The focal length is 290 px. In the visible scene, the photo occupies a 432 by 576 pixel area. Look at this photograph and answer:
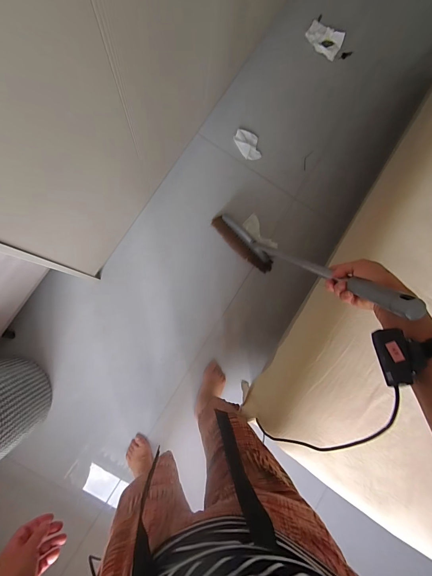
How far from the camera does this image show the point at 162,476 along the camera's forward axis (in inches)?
28.72

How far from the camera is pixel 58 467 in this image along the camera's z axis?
1.233m

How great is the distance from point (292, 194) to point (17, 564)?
1.403m

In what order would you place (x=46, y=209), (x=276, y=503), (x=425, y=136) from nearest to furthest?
(x=276, y=503) < (x=46, y=209) < (x=425, y=136)

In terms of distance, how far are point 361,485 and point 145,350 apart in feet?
2.809

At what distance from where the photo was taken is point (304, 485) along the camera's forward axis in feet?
3.682

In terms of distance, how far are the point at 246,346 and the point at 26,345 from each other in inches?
35.38

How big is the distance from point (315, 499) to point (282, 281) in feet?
2.760

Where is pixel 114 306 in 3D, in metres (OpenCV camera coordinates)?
(-0.424, 0.079, 1.216)

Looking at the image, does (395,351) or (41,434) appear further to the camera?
(41,434)

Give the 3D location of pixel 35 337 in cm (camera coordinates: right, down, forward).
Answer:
(-73.4, 20.1, 117.7)

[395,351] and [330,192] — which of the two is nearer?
[395,351]

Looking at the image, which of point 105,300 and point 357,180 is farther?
point 357,180

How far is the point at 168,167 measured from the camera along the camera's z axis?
119.0 cm

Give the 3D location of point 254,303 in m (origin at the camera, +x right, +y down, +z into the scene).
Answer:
(0.167, 0.068, 1.263)

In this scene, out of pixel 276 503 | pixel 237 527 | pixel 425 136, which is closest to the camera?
pixel 237 527

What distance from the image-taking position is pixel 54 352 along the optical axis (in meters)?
1.221

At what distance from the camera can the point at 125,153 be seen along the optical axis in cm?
98.0

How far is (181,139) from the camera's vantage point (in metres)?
1.164

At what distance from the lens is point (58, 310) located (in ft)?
3.866

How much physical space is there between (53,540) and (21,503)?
3.128ft

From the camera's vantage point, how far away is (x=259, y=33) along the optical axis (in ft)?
4.359

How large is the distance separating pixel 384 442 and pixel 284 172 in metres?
1.105
